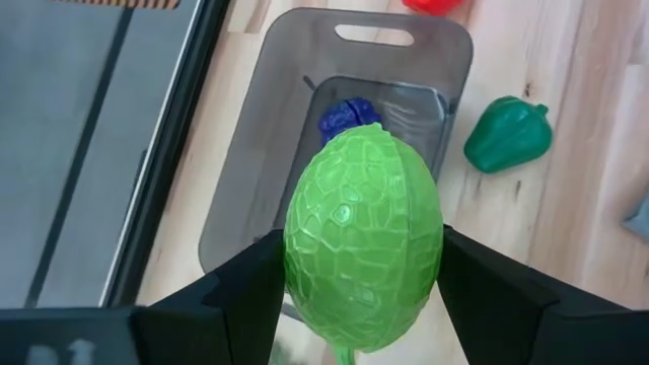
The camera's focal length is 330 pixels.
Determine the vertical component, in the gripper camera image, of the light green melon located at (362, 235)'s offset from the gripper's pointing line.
Up: 1.6 cm

